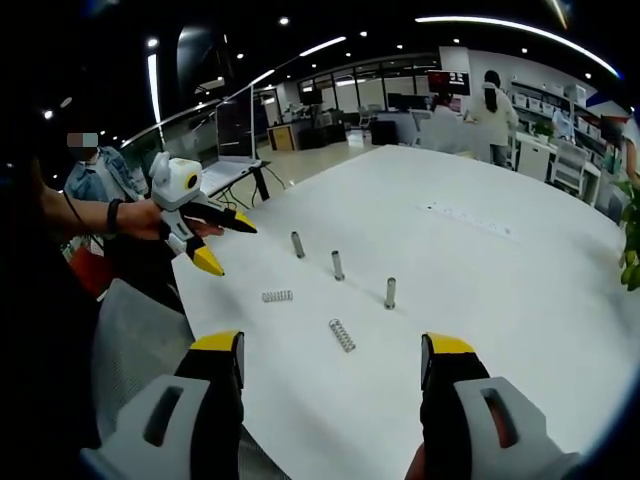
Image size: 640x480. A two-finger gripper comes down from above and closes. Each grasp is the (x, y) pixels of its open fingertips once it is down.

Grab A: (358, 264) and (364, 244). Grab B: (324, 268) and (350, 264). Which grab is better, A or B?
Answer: B

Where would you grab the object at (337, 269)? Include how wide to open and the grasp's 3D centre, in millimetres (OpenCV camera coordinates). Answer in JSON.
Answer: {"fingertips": [[332, 278], [342, 256]], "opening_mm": 51, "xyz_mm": [15, 37, 346]}

